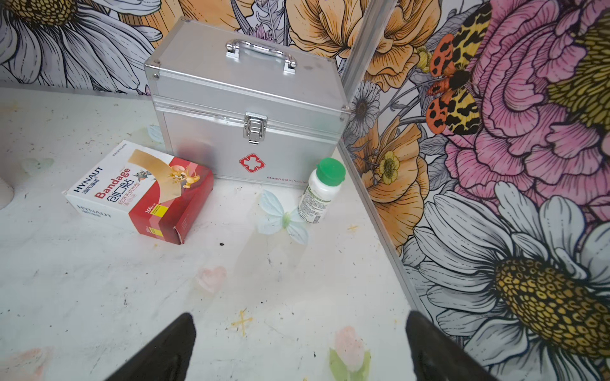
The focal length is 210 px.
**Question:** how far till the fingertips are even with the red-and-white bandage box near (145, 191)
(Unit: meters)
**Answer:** around 0.187 m

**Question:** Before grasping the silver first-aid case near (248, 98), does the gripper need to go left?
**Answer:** yes

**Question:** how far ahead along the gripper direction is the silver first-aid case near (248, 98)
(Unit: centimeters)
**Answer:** around 22.8 cm

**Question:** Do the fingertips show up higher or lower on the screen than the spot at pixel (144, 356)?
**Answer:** higher

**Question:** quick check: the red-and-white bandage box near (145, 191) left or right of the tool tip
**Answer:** left

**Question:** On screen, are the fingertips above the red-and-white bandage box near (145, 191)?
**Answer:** no

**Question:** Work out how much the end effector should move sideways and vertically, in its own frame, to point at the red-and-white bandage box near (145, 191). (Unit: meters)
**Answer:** 0.202 m to the left, then 0.027 m down

